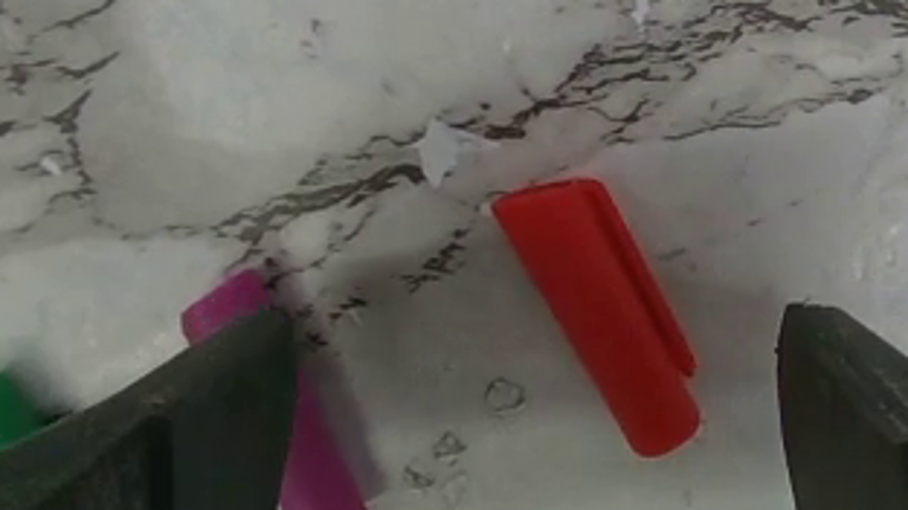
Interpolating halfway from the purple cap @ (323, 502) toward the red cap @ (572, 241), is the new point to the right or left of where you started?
right

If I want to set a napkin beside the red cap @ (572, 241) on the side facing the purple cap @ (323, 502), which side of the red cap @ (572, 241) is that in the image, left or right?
left

